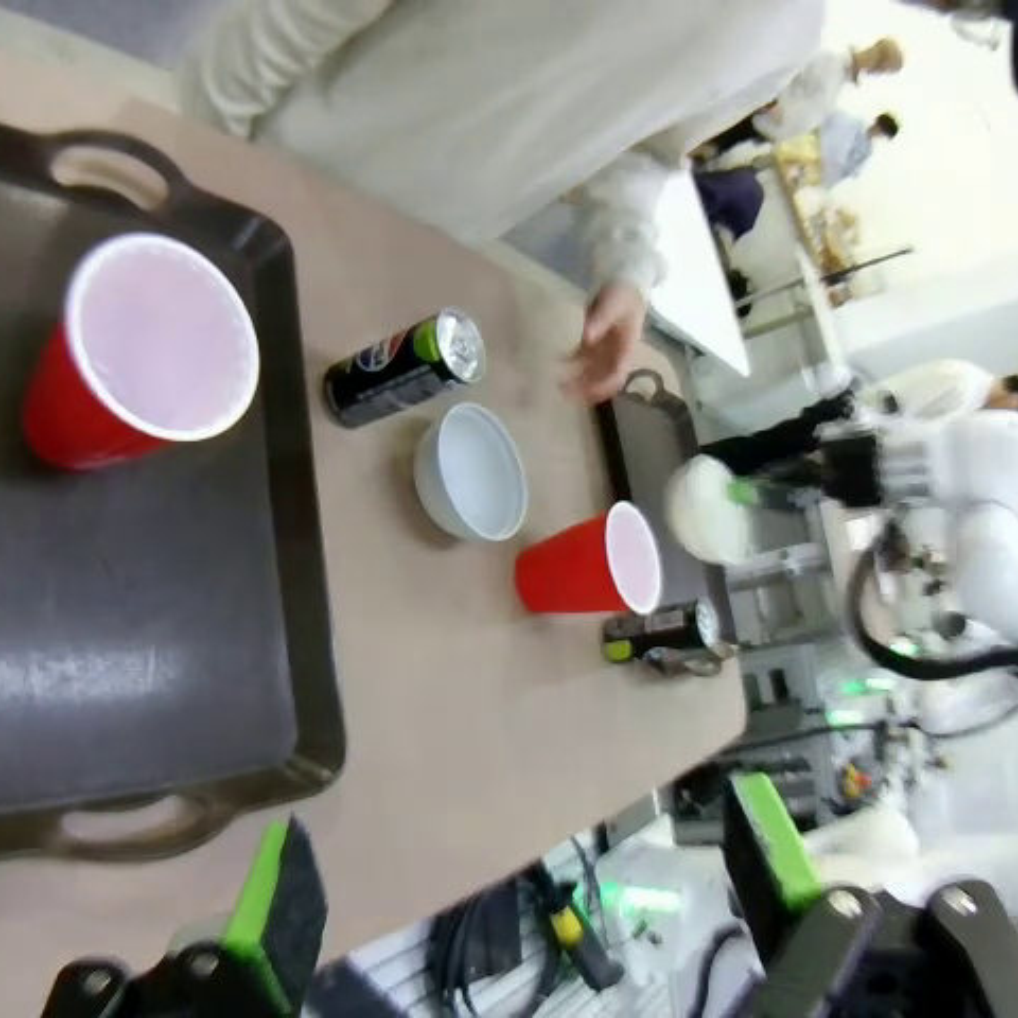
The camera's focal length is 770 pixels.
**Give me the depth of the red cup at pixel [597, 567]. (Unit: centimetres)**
Somewhere near 62.5 cm.

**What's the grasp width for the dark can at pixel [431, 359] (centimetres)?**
I'd estimate 5.0 cm.

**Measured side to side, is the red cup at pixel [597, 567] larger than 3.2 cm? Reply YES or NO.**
YES

